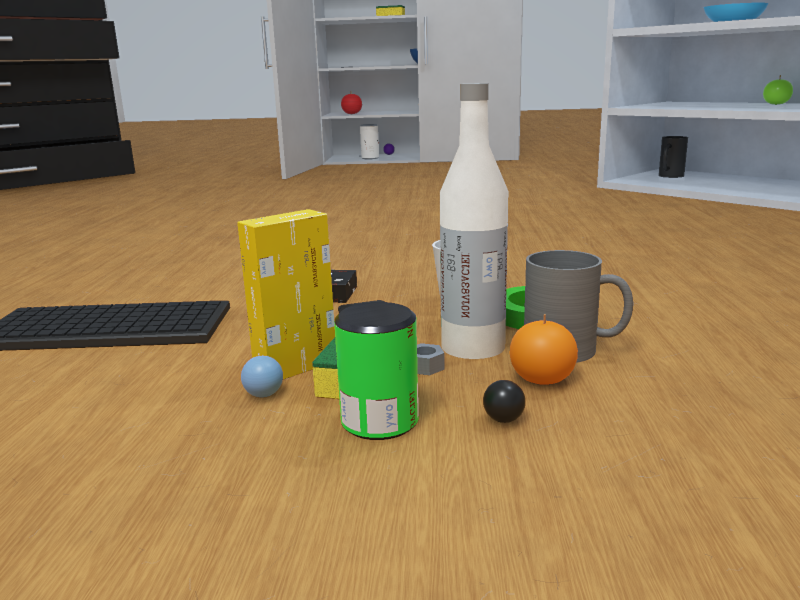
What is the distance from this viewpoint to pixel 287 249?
2.325 ft

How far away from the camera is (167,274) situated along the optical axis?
1154mm

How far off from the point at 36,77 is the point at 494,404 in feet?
6.93

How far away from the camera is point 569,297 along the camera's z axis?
0.74 metres

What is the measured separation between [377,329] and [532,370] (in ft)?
0.63

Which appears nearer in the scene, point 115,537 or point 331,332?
point 115,537

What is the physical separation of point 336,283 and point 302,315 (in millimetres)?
245

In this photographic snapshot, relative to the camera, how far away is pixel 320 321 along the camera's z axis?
2.485 ft

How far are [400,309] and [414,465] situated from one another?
0.14 m

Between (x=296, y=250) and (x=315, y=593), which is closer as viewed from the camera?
(x=315, y=593)

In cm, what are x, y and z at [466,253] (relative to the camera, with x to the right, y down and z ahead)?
(7.3, -5.1, 74.3)

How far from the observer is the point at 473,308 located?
76.2 cm

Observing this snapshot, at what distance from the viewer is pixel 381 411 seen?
60.3 cm

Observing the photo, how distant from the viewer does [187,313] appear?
91.0 centimetres

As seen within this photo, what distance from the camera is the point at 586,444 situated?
1.964 ft

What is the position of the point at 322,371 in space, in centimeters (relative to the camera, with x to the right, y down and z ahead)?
(-7.8, 7.2, 68.7)

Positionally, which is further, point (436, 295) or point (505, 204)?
point (436, 295)
